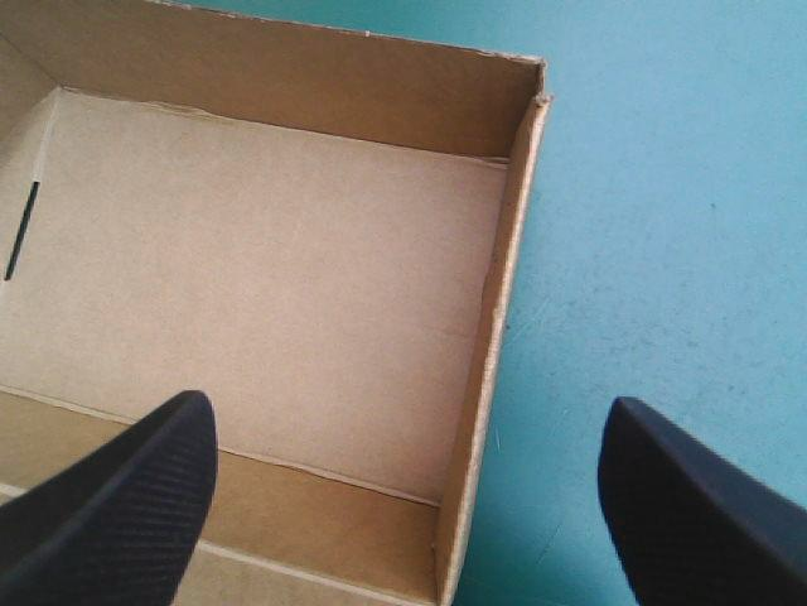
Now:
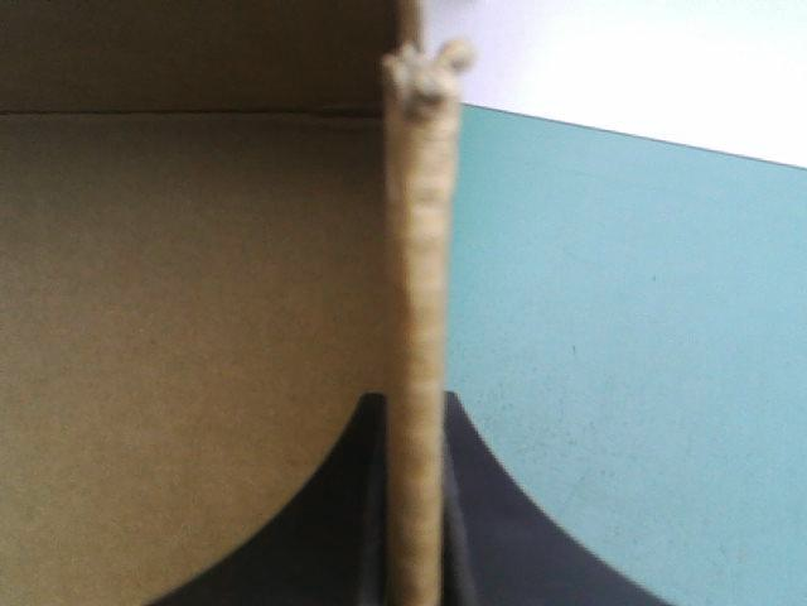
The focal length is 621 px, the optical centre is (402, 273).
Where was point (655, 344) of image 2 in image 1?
out of view
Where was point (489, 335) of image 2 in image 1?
[585, 178]
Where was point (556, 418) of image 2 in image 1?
[673, 308]
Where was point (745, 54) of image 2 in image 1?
out of view
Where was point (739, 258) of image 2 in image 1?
out of view
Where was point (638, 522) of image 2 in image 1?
[773, 458]
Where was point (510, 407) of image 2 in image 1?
[605, 288]
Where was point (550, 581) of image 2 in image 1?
on the gripper
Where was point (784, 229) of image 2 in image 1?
out of view
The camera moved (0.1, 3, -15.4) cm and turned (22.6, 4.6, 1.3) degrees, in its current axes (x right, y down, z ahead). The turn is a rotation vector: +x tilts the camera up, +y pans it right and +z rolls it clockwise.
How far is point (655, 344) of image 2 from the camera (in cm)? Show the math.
Match in image 1: out of view, so can't triangulate
Depth ≈ 46.1 cm
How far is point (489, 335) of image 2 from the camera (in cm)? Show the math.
Match in image 1: (585, 178)
Lens distortion: small
With the camera's turn undone = (585, 178) rotated by (-22.6, -4.6, -1.3) degrees = (535, 423)
Parallax in y = 423 − 335 = 88 px
Pixels from centre = 423 − 273 = 150 px
Depth = (focal length × move down − pixels from centre × move ahead) / parallax = (621 × 3 − 150 × (-15.4)) / 88 = (1863 − (-2310)) / 88 = 4173 / 88 = 47.4 cm
